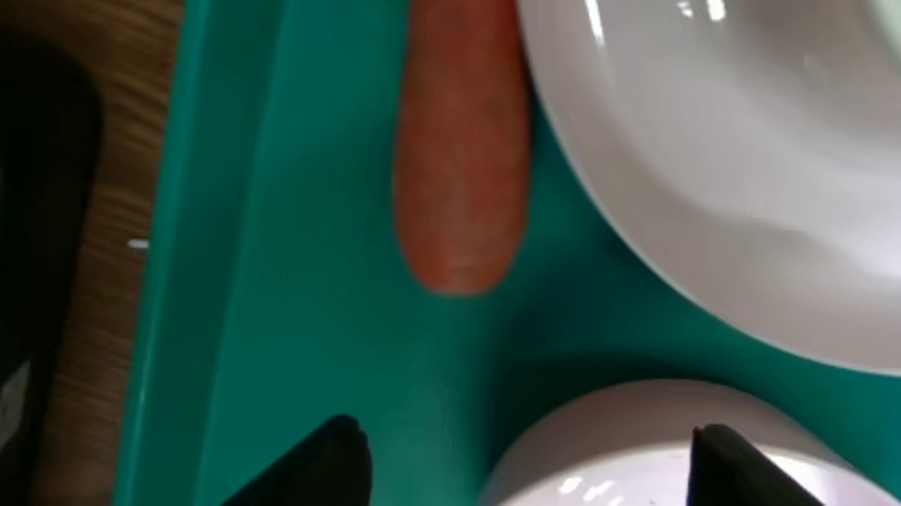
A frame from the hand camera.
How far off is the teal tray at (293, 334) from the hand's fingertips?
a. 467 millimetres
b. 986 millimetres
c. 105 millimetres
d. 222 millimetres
c
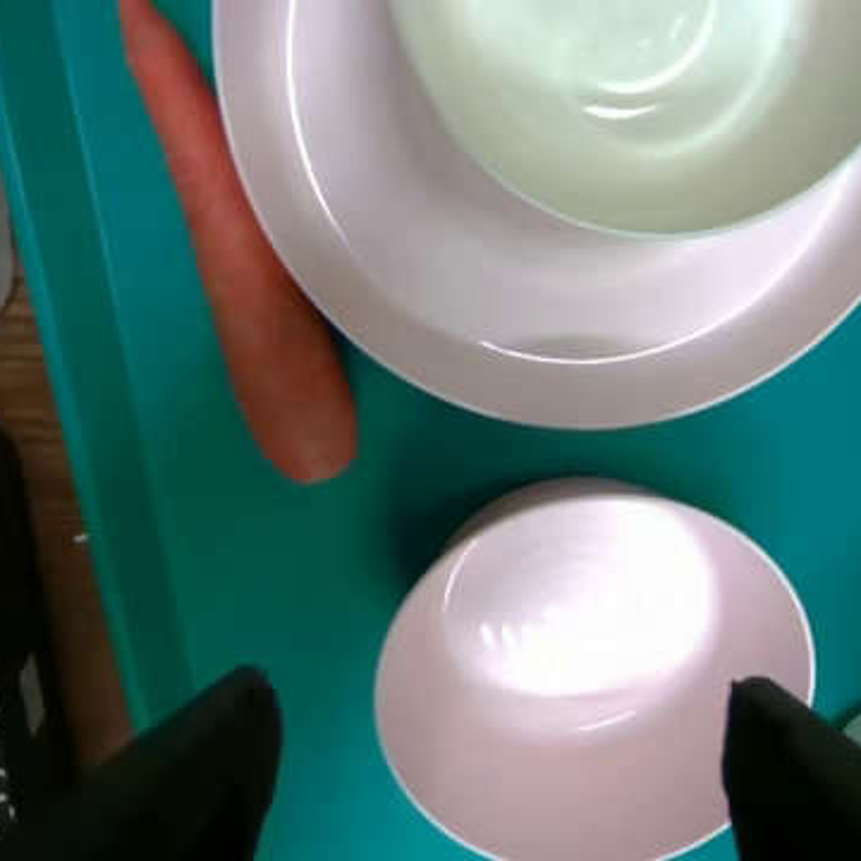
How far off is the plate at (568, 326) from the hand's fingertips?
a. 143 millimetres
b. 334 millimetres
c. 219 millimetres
a
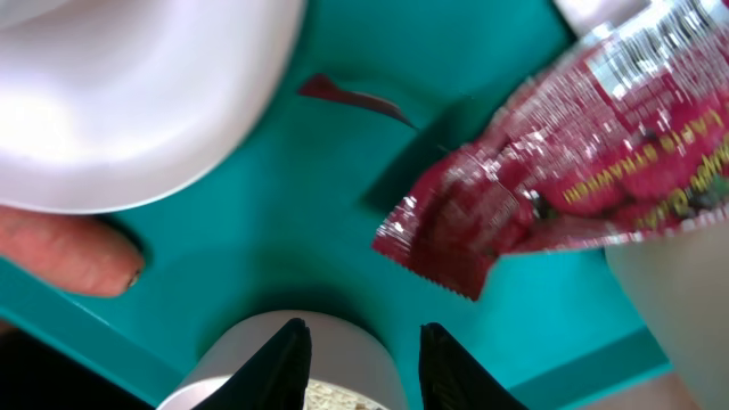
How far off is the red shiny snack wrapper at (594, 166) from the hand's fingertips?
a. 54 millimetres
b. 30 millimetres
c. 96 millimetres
c
